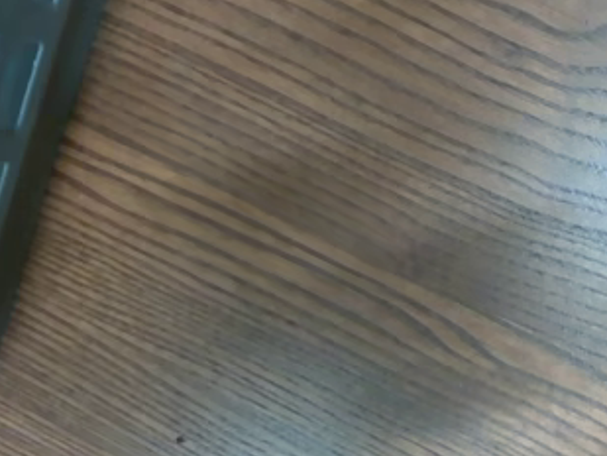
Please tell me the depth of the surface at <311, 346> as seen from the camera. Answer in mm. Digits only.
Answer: 237
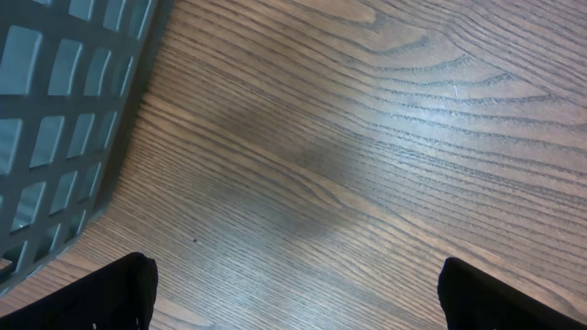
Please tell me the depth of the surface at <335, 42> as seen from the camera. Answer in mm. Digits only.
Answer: 212
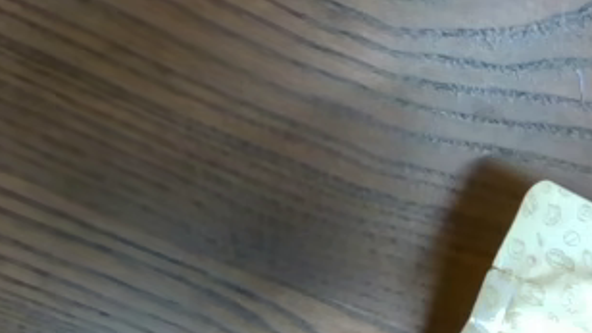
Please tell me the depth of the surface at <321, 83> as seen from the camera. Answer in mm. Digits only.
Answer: 191
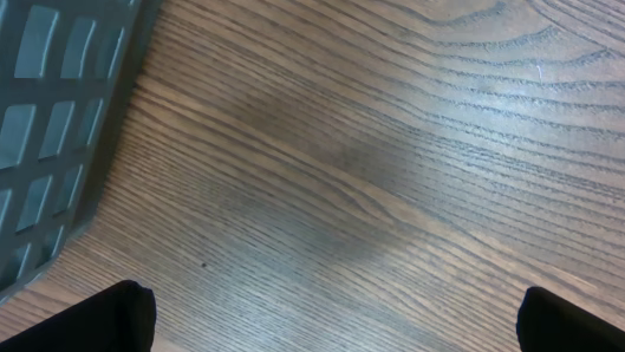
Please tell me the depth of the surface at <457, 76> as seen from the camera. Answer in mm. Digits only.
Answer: 209
